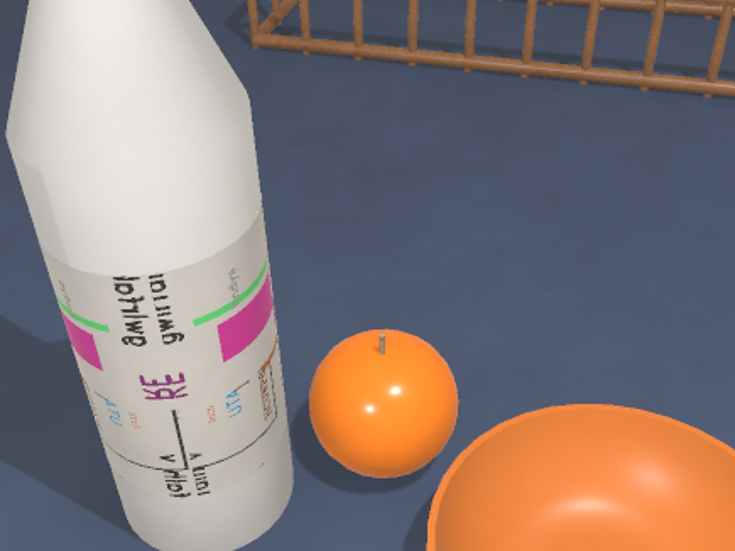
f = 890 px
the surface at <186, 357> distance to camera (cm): 30.1
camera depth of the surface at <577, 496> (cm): 37.9
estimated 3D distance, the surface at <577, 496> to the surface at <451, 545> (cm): 6.7
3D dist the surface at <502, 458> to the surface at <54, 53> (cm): 23.6
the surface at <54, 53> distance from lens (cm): 24.6
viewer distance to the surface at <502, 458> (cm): 37.3
